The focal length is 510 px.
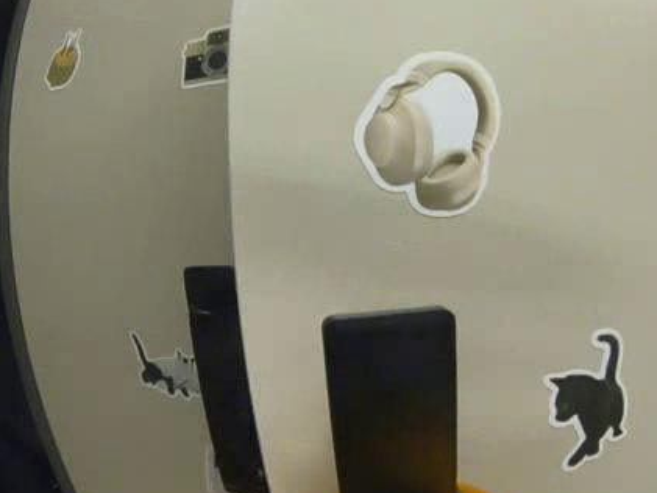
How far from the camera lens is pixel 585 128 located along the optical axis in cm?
12.1

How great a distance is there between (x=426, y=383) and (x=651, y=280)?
0.074 m

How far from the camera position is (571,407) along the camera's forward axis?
0.123 metres

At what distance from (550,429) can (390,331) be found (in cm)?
6.4

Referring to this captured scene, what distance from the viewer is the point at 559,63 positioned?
0.120m

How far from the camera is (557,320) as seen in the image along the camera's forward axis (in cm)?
12.2

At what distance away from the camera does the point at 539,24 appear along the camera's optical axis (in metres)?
0.119

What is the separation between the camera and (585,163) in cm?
12.2

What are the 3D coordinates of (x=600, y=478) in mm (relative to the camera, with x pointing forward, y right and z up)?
(123, 82, -82)

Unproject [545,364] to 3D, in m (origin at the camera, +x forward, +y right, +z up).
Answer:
(0.123, 0.058, -0.037)

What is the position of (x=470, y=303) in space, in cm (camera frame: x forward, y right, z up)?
(12.3, 3.6, -1.7)

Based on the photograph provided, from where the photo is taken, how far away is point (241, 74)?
117 mm

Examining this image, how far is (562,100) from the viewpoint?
0.397 feet

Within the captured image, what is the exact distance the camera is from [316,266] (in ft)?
0.390

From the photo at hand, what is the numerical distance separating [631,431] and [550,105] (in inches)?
4.42

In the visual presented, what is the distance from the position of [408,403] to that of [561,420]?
0.180 ft

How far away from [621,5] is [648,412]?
0.462ft

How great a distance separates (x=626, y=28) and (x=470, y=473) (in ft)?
0.514
